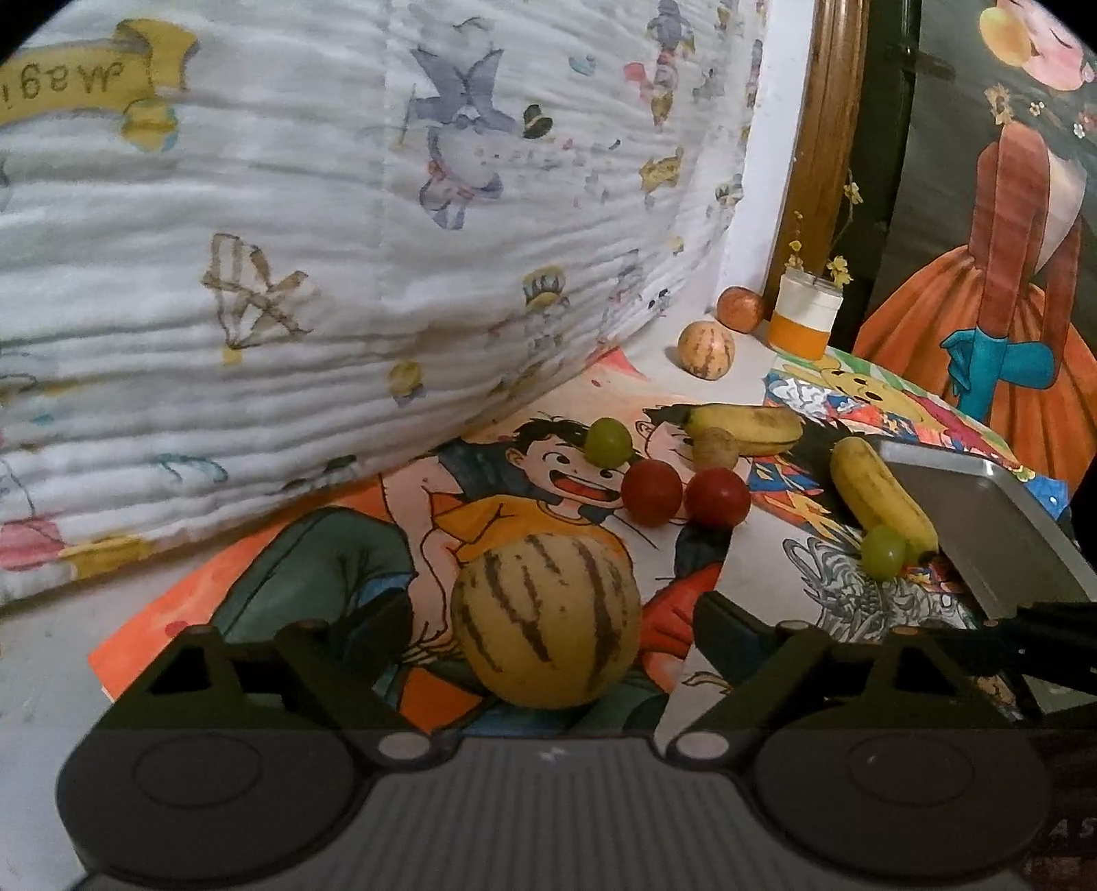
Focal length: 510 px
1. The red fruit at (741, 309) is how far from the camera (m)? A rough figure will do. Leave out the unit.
0.60
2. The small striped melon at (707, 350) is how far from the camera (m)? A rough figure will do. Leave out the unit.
0.41
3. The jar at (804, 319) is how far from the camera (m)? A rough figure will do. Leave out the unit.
0.54
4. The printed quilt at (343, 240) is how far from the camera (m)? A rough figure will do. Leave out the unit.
0.12
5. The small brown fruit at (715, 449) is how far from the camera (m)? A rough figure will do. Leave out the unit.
0.27
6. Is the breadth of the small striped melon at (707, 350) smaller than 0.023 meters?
no
